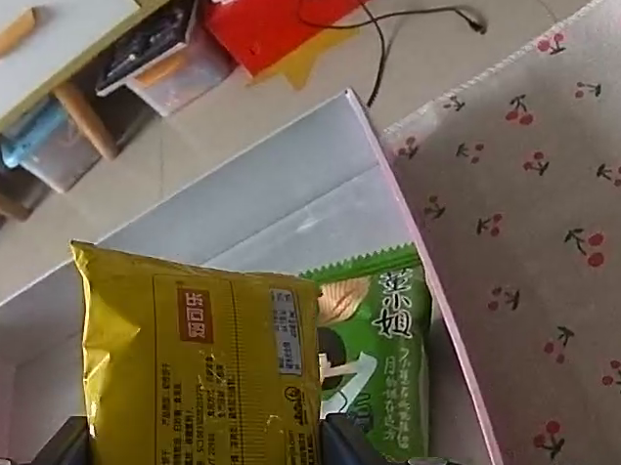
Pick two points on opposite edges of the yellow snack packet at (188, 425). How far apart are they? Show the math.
Actual size: about 4.1 cm
Edge pixels: (85, 420), (318, 433)
Size in the image = sqrt((318 - 85)^2 + (433 - 420)^2) = 233 px
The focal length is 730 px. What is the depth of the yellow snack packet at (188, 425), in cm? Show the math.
Depth = focal length * actual size / size in the image = 730 * 4.1 / 233 = 12.8 cm
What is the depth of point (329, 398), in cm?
22.2
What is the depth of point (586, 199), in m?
0.251
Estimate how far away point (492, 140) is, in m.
0.296
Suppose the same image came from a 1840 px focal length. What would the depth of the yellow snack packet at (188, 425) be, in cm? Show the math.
Depth = focal length * actual size / size in the image = 1840 * 4.1 / 233 = 32.4 cm
